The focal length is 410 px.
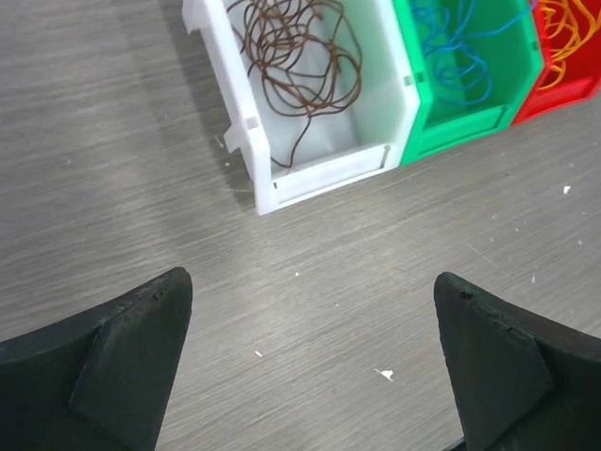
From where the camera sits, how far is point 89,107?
0.916ft

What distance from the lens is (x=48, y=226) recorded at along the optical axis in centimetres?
27.4

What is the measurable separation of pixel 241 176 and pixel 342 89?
0.111m

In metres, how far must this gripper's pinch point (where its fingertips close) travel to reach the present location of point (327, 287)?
0.193

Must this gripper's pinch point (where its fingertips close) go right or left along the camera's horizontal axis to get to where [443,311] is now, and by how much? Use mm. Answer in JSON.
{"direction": "right", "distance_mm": 44}

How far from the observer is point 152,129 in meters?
0.292

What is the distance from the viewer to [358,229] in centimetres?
34.6

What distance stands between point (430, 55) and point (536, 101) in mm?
103

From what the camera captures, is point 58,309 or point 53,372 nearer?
point 53,372

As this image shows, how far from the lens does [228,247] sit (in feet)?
1.022

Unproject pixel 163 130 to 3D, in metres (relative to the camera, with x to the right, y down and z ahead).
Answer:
(-0.097, -0.068, 0.295)

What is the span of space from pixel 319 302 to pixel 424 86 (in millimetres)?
184

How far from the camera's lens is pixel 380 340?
0.356 metres

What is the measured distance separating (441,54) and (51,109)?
0.318 meters

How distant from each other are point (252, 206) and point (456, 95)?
0.219m

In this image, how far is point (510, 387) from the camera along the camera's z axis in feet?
0.289

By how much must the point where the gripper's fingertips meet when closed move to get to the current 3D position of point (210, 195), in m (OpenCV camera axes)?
(-0.071, -0.041, 0.157)

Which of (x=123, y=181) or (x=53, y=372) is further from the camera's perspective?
(x=123, y=181)

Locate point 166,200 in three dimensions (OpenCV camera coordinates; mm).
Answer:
(-96, -18, 297)

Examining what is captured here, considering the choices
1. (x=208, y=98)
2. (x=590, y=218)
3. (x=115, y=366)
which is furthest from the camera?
(x=590, y=218)

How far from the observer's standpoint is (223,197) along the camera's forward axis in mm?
309

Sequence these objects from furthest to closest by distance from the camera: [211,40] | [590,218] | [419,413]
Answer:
[590,218]
[419,413]
[211,40]

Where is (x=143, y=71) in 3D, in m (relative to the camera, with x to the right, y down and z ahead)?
(-0.110, -0.108, 0.289)

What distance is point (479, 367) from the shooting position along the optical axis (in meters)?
0.105

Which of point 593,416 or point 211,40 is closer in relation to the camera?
point 593,416

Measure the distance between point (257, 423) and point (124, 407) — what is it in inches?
9.86

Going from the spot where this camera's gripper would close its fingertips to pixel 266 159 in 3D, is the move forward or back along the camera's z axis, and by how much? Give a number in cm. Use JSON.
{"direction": "forward", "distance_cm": 10.0}
